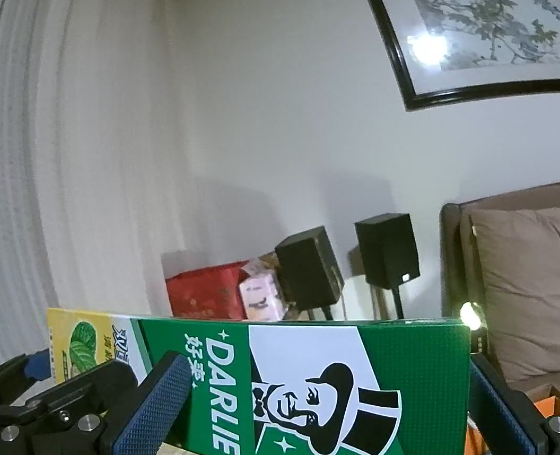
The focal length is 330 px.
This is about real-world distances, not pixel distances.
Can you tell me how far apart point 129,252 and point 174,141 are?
0.550m

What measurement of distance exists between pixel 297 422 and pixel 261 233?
1256mm

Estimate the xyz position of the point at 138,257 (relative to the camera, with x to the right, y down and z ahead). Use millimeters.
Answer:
(-438, 84, 935)

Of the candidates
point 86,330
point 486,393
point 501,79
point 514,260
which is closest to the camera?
point 486,393

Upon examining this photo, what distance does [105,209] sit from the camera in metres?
0.835

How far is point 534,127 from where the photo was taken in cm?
92.4

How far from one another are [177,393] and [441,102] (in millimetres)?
1255

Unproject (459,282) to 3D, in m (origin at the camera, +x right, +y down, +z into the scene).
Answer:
(0.630, 0.186, 1.016)

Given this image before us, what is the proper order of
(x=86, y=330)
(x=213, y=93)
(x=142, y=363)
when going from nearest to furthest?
(x=142, y=363)
(x=86, y=330)
(x=213, y=93)

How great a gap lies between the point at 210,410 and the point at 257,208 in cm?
124.1

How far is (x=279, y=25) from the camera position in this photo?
3.999ft

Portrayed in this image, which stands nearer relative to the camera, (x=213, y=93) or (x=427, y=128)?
(x=427, y=128)

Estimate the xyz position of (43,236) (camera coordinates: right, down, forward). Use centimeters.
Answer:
(-55.3, 0.3, 61.4)

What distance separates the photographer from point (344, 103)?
1.179 metres

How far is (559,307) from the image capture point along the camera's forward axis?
637mm

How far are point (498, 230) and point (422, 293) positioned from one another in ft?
1.403

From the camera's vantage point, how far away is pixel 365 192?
1190mm

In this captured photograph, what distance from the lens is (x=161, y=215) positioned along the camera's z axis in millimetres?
1108

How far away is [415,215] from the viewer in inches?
44.55

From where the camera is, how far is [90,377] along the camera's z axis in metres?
0.106

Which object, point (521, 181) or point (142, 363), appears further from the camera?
point (521, 181)

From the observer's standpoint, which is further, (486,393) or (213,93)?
(213,93)

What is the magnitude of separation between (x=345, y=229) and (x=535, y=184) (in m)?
0.775
